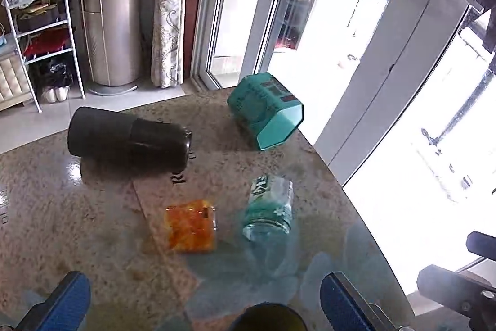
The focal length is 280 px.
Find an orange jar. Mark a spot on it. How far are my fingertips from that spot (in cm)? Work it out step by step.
Where the fingertips would meet: pixel (209, 267), depth ≈ 13.1 cm
Orange jar: pixel (191, 225), depth ≈ 31.5 cm
Ahead = object depth - fingertip depth = 31.5 - 13.1 = 18.4 cm
Right of the fingertips ≈ -2.1 cm
Down from the fingertips ≈ 0.0 cm
Total distance = √(ahead² + right² + down²) = √(18.4² + (-2.1)² + 0.0²) = 18.5 cm
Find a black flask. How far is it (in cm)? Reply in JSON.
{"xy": [130, 137], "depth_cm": 36.0}
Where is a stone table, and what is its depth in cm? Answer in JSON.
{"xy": [45, 220], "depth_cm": 35.1}
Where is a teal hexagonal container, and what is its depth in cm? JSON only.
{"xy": [267, 112], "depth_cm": 39.6}
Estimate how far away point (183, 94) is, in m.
1.648
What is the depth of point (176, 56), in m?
1.479
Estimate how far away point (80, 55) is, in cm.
139.7
